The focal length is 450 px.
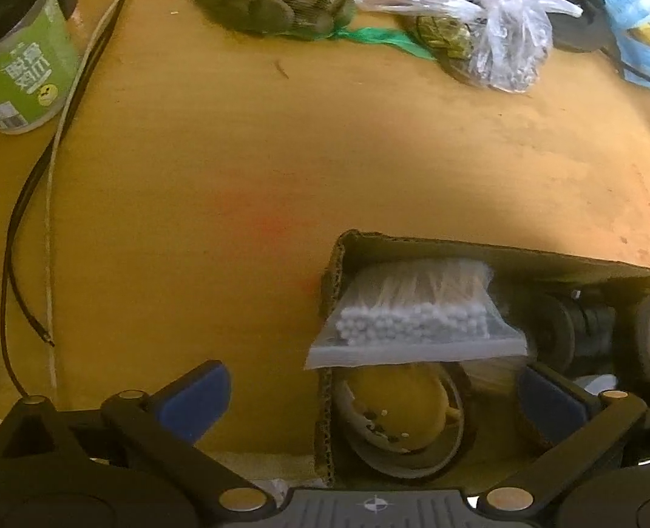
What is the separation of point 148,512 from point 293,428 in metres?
0.229

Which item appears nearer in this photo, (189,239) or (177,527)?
(177,527)

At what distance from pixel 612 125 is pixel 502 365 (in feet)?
0.982

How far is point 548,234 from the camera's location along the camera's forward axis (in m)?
0.331

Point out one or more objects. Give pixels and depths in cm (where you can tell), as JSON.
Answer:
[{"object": "brown corrugated cardboard box", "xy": [332, 277]}, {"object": "yellow-cored tape roll", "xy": [397, 417], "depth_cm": 21.6}, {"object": "round wooden table", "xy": [379, 150], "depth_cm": 32.9}]

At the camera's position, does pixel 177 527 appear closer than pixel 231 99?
Yes

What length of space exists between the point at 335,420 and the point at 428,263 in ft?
0.321

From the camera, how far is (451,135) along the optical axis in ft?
1.119

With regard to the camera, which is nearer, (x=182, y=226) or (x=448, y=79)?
(x=182, y=226)

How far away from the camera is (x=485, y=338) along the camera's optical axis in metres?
0.186

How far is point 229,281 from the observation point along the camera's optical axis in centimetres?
29.2

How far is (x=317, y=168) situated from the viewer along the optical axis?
319 millimetres

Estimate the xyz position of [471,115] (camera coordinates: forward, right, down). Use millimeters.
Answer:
(349, 121, -125)

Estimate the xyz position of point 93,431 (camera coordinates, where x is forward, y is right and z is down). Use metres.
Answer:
(0.084, -0.051, 0.036)

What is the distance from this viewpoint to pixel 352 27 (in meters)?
0.353

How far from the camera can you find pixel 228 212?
0.304m

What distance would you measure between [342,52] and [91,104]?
0.210 meters

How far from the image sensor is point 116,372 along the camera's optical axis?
26.8cm
